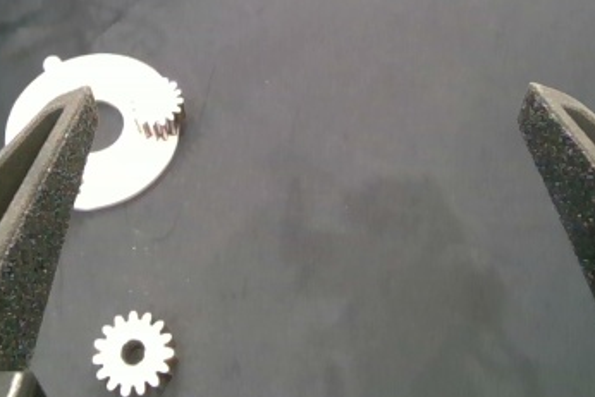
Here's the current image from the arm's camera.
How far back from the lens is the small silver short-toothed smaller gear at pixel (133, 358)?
~367 millimetres

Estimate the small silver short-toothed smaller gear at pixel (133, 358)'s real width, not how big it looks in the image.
~50 millimetres

